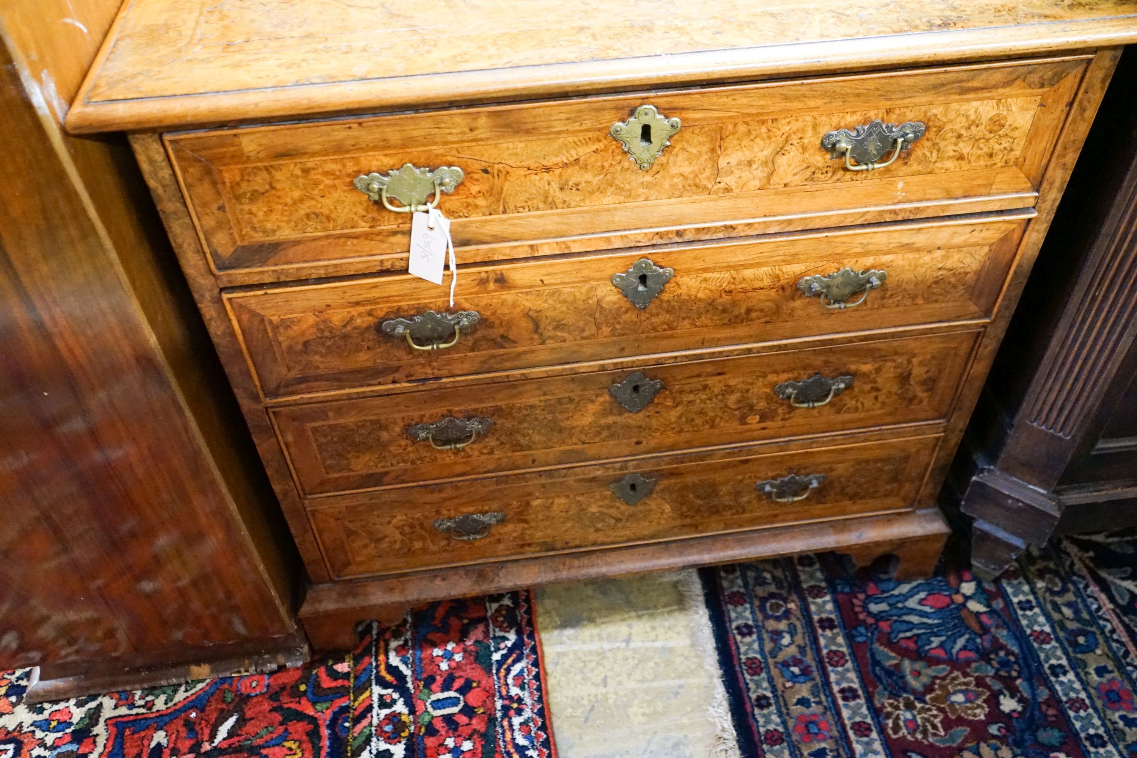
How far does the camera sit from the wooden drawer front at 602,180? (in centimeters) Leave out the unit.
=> 111.1
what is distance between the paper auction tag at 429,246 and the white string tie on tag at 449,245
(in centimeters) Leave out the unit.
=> 1.9
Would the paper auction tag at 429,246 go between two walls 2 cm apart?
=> nope
